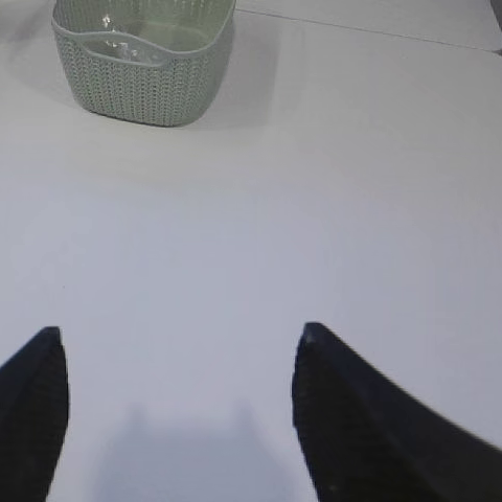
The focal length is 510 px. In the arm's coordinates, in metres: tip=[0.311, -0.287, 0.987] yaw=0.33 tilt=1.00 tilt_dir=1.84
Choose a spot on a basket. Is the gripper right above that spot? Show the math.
Basket: at (145, 74)
Where the gripper would land: (139, 478)
Offset right in the picture: about -0.003 m
Offset up in the picture: about 0.314 m
Picture right, in the arm's axes = (cos(yaw), sin(yaw)) = (cos(0.33), sin(0.33)) = (0.946, 0.324)
Picture up, in the arm's axes = (-sin(yaw), cos(yaw)) = (-0.324, 0.946)
Move = offset right * picture right + offset up * picture up = -0.003 * (0.946, 0.324) + 0.314 * (-0.324, 0.946) = (-0.105, 0.296) m
Target = tip + move = (0.311, -0.287) + (-0.105, 0.296) = (0.206, 0.009) m
Length of the move = sqrt((-0.105)^2 + 0.296^2) = 0.314 m
Lined up (within 0.02 m)? 0.314 >= 0.02, so no
